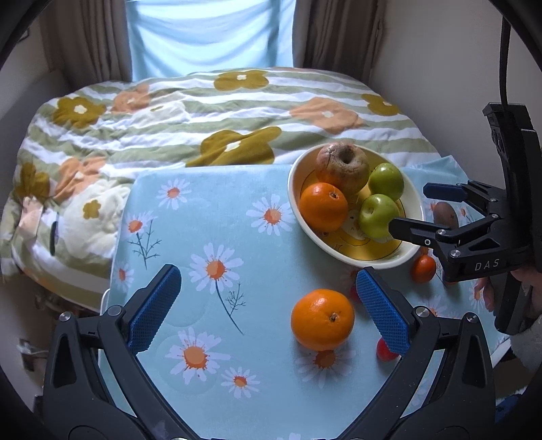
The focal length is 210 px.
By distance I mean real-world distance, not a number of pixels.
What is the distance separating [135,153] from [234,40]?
1.04 m

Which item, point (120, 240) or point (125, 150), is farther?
point (125, 150)

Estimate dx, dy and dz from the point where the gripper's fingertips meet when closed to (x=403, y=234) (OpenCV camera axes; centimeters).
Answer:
(10.4, -1.3, 0.7)

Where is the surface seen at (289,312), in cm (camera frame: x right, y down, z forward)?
(2.1, 11.1, 19.7)

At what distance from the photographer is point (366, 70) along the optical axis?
1103 millimetres

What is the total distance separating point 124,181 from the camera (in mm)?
534

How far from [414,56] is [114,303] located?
1443 millimetres

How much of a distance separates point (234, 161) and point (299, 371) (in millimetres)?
502

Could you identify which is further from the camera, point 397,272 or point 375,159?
point 375,159

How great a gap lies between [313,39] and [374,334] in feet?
4.91

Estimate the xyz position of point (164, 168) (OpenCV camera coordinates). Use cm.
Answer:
(-31.5, -11.7, 56.4)

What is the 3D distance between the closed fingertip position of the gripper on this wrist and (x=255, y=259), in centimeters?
10.3

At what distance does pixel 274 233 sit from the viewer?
25.0 centimetres

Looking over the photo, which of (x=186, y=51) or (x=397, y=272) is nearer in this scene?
(x=397, y=272)

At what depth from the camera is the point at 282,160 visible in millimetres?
573

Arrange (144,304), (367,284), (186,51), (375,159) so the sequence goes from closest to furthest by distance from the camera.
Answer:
(144,304) → (367,284) → (375,159) → (186,51)

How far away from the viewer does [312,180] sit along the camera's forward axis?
0.953ft

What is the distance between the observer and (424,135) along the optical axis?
84.5 centimetres

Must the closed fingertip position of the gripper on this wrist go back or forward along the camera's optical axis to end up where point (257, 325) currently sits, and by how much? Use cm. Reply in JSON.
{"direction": "forward", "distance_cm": 5.7}

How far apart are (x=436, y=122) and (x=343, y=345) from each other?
1108mm

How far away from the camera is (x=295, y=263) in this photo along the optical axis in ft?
0.75

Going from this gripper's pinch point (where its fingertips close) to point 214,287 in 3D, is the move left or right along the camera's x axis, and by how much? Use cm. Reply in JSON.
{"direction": "left", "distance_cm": 5.9}

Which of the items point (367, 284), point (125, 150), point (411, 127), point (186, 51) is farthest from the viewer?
point (186, 51)

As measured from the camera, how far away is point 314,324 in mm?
151

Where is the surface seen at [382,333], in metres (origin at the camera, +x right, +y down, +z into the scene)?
(0.052, 0.059, 0.073)

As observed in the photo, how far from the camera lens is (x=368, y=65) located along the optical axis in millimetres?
1069

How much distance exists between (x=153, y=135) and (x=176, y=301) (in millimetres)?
658
